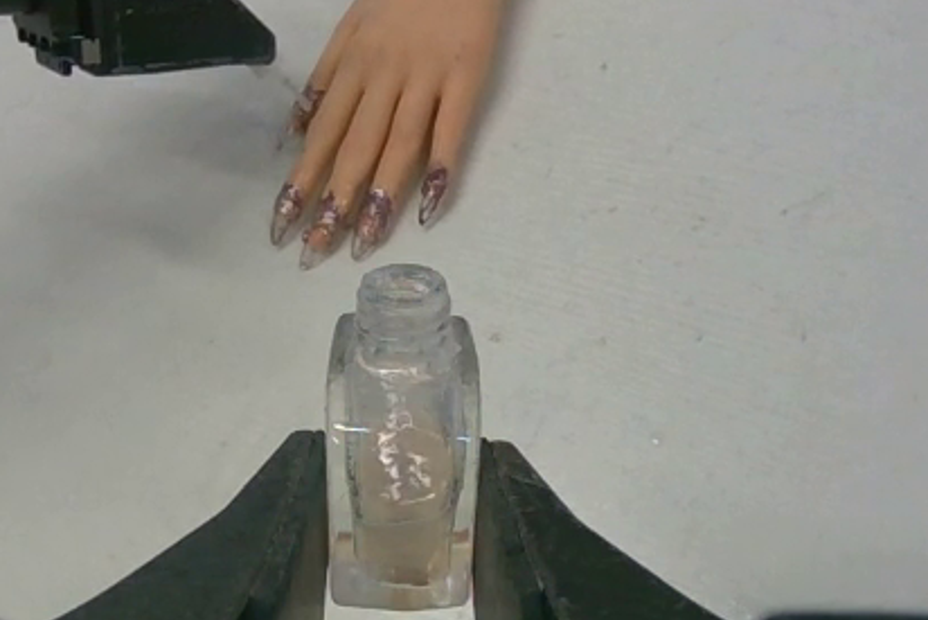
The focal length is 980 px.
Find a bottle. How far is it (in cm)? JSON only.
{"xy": [402, 370], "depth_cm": 12.4}
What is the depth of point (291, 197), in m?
0.447
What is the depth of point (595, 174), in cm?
43.4
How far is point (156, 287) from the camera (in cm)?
45.8
